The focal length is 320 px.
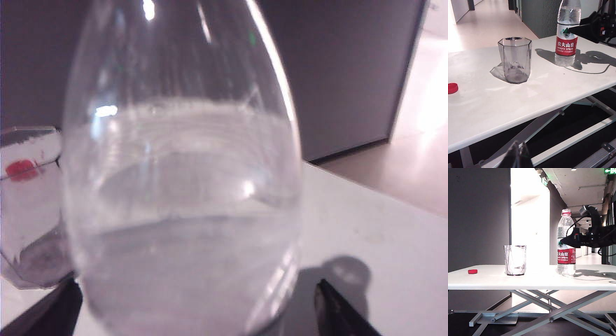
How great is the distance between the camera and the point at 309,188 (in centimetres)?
37.1

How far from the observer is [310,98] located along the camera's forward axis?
1.639 metres

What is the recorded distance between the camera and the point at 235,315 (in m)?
0.224

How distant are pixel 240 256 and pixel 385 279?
0.116m

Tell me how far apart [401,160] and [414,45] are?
0.677 meters

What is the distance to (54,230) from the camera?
0.750ft

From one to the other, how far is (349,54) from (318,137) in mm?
452

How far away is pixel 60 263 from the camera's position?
243 mm

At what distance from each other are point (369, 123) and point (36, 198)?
6.720ft

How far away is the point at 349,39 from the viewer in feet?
5.215

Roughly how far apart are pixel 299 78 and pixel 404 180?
85.6 centimetres

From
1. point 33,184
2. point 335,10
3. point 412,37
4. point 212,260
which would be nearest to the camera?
point 33,184

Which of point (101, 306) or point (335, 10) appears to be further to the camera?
point (335, 10)

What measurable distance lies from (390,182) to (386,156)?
1.027ft

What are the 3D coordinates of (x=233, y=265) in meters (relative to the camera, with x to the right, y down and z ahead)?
(0.004, 0.081, 0.263)

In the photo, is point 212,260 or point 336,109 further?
point 336,109

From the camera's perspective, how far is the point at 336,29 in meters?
1.523

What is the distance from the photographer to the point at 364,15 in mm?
1573

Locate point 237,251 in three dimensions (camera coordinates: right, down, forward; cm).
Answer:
(0.8, 7.3, 27.6)

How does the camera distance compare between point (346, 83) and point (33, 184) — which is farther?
point (346, 83)

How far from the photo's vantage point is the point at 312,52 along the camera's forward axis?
1512mm

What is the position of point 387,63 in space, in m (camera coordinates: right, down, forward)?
(0.902, -0.583, 1.810)

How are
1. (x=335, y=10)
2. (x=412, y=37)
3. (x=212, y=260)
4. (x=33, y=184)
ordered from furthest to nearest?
(x=412, y=37)
(x=335, y=10)
(x=212, y=260)
(x=33, y=184)
